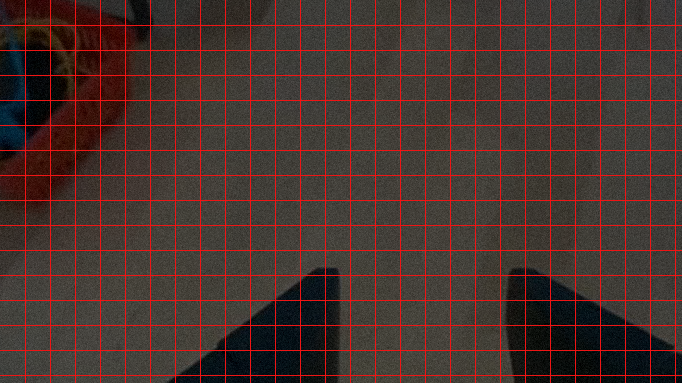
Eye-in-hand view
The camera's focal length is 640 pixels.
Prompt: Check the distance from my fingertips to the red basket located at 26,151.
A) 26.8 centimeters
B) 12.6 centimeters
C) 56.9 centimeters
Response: A)

